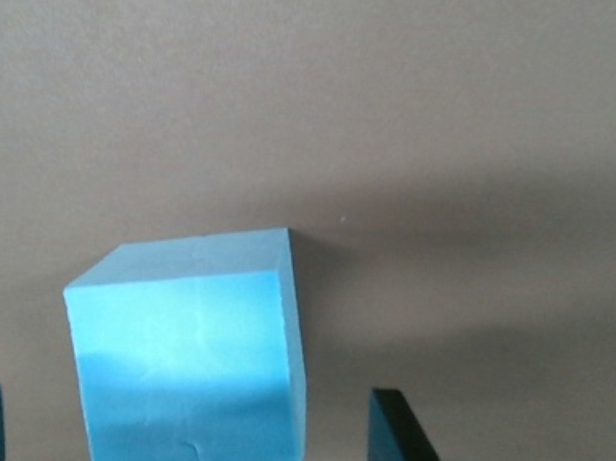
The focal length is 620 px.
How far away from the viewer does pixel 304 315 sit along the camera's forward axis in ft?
0.75

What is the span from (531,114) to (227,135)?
0.340 feet

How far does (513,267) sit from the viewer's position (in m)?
0.23

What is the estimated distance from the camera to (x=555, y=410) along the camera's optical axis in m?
0.24

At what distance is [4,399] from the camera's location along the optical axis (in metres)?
0.23

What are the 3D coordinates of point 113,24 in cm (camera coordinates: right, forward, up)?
(-6.9, 20.9, 7.3)

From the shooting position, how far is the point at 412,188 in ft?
0.73

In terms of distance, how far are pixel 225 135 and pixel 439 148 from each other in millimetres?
74

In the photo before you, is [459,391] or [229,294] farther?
[459,391]

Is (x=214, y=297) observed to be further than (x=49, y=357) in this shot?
No

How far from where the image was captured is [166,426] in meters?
0.17

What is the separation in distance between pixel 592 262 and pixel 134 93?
17.0cm

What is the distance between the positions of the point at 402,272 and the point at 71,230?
0.397ft

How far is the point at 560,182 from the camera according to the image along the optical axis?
0.22 metres

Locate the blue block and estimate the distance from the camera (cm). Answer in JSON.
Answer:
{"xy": [188, 362], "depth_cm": 16.8}

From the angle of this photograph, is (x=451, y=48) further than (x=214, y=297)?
Yes

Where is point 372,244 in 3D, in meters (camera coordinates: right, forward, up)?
(0.022, 0.225, -0.005)

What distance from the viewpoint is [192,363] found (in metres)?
0.17
